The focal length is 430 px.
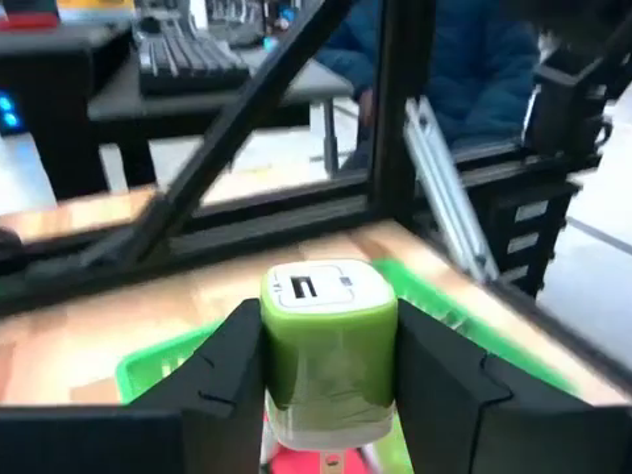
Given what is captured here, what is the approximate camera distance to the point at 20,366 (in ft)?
0.791

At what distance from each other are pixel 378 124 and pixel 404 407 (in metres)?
0.295

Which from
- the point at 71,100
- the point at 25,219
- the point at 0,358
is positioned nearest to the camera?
the point at 0,358

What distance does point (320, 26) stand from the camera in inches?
11.21

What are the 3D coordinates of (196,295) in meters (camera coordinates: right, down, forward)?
(-0.085, 0.042, 0.300)

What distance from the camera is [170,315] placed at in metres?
0.282

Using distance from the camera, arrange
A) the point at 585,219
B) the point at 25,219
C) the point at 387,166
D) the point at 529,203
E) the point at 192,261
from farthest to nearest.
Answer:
the point at 585,219
the point at 529,203
the point at 25,219
the point at 387,166
the point at 192,261

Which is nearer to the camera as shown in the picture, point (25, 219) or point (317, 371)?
point (317, 371)

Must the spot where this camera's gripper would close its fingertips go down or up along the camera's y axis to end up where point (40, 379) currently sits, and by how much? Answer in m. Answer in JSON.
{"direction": "down", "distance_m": 0.062}

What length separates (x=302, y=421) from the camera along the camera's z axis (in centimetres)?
8.9

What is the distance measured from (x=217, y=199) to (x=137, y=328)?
17.4cm

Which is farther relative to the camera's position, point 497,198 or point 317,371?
point 497,198

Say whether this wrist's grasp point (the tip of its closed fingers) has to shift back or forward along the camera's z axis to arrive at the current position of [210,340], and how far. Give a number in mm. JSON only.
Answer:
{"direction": "back", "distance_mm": 30}

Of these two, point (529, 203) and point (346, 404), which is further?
point (529, 203)

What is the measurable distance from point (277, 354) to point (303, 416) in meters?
0.015

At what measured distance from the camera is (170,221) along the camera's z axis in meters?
0.300

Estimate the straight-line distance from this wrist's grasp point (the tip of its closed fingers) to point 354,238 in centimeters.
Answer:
26.0

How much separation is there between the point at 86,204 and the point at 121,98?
20.8cm

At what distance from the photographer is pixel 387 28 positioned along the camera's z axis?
0.314 metres

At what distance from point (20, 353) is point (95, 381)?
60 millimetres

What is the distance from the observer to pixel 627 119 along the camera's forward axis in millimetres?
3168

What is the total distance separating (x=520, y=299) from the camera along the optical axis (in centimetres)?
29.9

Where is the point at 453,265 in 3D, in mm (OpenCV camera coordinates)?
(107, 22, 338)

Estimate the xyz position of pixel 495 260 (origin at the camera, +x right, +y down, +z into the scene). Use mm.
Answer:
(195, 25, 474)

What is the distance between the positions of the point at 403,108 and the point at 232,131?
142mm

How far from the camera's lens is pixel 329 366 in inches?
3.37

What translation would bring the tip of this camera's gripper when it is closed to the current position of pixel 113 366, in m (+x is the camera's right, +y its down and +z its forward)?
(-0.123, 0.056, 0.133)
